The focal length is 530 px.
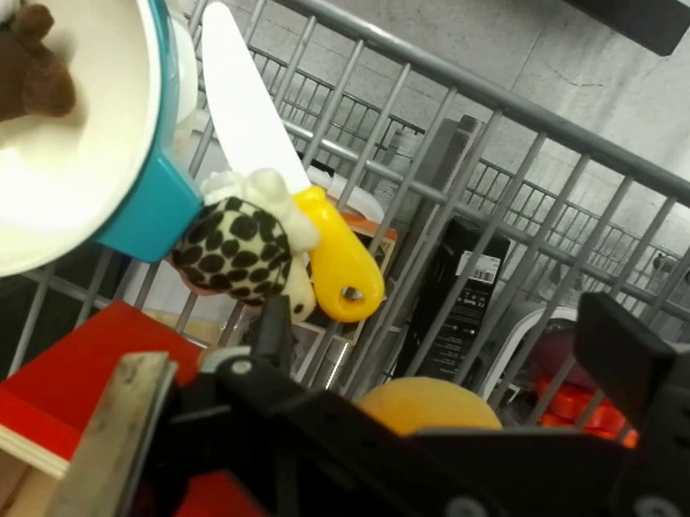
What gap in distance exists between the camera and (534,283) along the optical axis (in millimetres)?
843

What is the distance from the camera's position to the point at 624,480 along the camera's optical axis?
0.074 metres

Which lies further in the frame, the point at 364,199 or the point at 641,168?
the point at 364,199

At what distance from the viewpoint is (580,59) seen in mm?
894

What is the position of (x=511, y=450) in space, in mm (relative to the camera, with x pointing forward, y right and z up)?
(92, 29, -33)

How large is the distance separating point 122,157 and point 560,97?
876 millimetres

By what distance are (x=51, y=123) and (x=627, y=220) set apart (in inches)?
38.57

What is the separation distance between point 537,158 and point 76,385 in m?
0.911

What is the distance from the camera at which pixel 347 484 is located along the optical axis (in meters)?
0.080

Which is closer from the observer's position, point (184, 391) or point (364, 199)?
point (184, 391)

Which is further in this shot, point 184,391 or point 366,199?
point 366,199

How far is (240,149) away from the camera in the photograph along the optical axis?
20.5cm

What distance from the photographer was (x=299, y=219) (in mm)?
193

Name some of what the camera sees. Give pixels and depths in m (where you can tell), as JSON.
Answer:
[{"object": "chrome wire-rack desk", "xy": [543, 127]}, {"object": "toy knife", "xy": [277, 155], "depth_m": 0.205}]

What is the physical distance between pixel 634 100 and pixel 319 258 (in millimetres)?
911

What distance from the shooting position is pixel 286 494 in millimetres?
98

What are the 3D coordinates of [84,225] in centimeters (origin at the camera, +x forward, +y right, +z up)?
(15.7, -7.8, 1.0)

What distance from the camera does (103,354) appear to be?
17.9 centimetres
